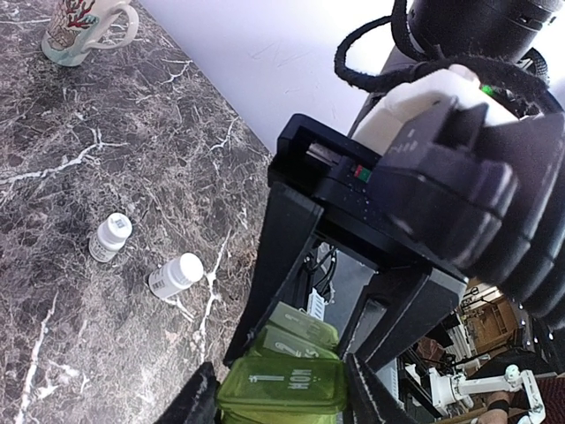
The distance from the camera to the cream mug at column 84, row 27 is 0.272 m.
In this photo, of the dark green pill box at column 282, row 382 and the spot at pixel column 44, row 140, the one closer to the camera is the dark green pill box at column 282, row 382.
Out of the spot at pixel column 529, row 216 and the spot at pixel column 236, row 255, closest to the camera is the spot at pixel column 529, row 216.
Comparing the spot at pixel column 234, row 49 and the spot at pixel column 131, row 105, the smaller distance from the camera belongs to the spot at pixel column 131, row 105.
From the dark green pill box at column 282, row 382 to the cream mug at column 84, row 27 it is 0.412 m.
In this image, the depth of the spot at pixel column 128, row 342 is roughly 0.243 m.
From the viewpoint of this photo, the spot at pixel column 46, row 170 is 0.247 m away.
